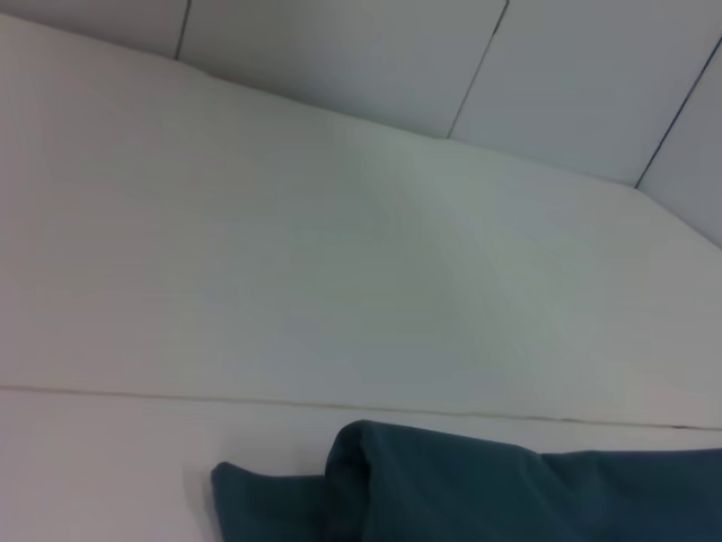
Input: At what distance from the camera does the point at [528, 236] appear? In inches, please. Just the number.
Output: 29.9
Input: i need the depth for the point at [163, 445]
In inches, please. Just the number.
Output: 12.6
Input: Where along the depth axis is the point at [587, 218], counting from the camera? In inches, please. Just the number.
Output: 35.6
